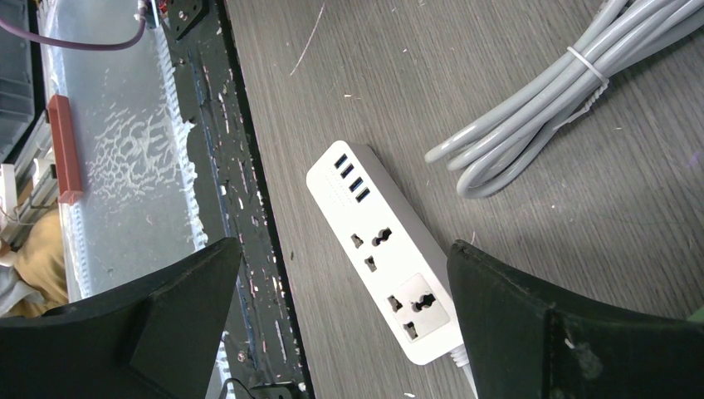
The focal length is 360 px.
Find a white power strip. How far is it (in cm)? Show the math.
Location: (392, 248)
Endpoints: (332, 146), (452, 351)
Size in the image = √((452 − 332)² + (351 − 146)²) = 238 px
Physical size ≈ 15.7 cm
Depth = focal length × physical size ÷ size in the image = 360 × 15.7 ÷ 238 = 23.7 cm
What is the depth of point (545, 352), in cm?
7.5
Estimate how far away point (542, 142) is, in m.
0.202
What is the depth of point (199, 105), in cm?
41.7
